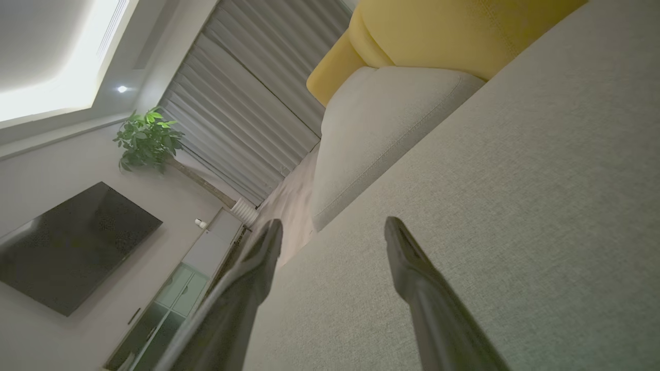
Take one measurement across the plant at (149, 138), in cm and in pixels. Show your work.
Real size ≈ 75.0 cm
Edge pixels: (126, 170), (163, 121)
Size in the image = √((163 - 126)² + (170 - 121)²) = 61 px
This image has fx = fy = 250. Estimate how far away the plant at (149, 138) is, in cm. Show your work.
Depth = focal length · real size / size in the image = 250 · 75.0 / 61 = 307.4 cm
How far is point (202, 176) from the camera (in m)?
3.779
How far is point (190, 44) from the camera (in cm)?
327.6
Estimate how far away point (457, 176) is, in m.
0.275
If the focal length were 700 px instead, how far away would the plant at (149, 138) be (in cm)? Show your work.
Depth = focal length · real size / size in the image = 700 · 75.0 / 61 = 860.7 cm
